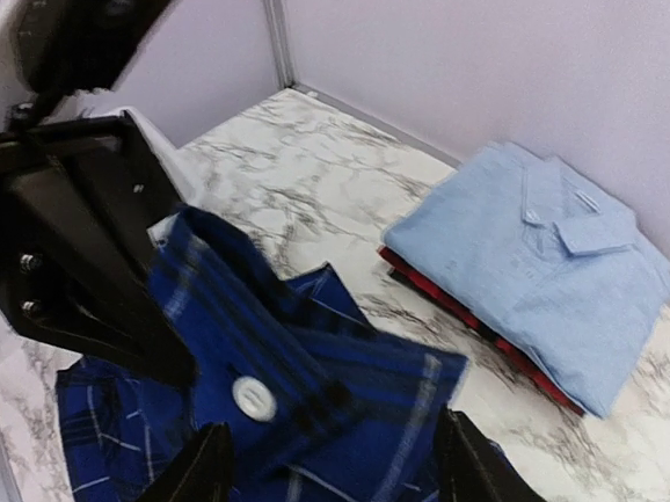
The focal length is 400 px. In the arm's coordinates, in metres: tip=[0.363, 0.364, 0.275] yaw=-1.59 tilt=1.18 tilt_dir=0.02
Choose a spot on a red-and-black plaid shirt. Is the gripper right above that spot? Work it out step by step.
Red-and-black plaid shirt: at (471, 319)
Going straight down, the gripper lands at: (326, 442)
Offset right in the image ≈ 0.116 m
Offset up in the image ≈ 0.153 m
Image right, in the arm's axes = (cos(yaw), sin(yaw)) = (cos(-1.59), sin(-1.59)) = (-0.019, -1.000)
Image up, in the arm's axes = (-sin(yaw), cos(yaw)) = (1.000, -0.019)
Move = offset right × image right + offset up × image up = 0.116 × (-0.019, -1.000) + 0.153 × (1.000, -0.019) = (0.151, -0.119) m
Target = tip + move = (0.363, 0.364) + (0.151, -0.119) = (0.514, 0.245) m
Distance to move = √(0.151² + (-0.119)²) = 0.192 m
Lined up (within 0.02 m)? 0.192 ≥ 0.02, so no
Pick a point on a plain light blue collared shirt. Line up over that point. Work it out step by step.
Plain light blue collared shirt: at (540, 268)
Going straight down, the gripper lands at: (326, 442)
Offset right in the image ≈ 0.184 m
Offset up in the image ≈ 0.176 m
Image right, in the arm's axes = (cos(yaw), sin(yaw)) = (cos(-1.59), sin(-1.59)) = (-0.019, -1.000)
Image up, in the arm's axes = (-sin(yaw), cos(yaw)) = (1.000, -0.019)
Move = offset right × image right + offset up × image up = 0.184 × (-0.019, -1.000) + 0.176 × (1.000, -0.019) = (0.173, -0.187) m
Target = tip + move = (0.363, 0.364) + (0.173, -0.187) = (0.536, 0.177) m
Distance to move = √(0.173² + (-0.187)²) = 0.255 m
Lined up to begin with (within 0.02 m)? 0.255 ≥ 0.02, so no
